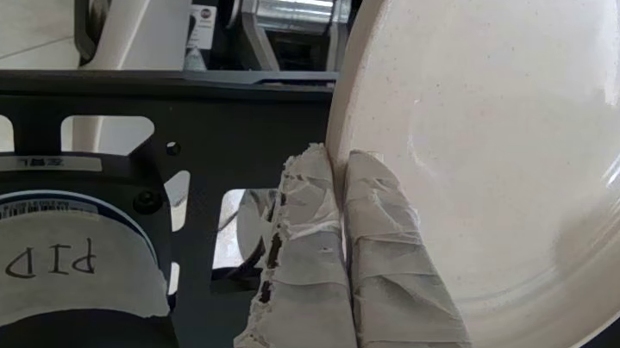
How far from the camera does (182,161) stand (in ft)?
0.736

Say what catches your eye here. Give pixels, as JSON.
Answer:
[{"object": "plate", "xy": [566, 100]}]

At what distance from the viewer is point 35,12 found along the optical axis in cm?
88.9

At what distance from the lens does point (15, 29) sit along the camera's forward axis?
2.922 feet

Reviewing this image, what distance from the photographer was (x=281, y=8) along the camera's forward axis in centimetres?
80.0

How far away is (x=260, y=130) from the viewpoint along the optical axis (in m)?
0.236
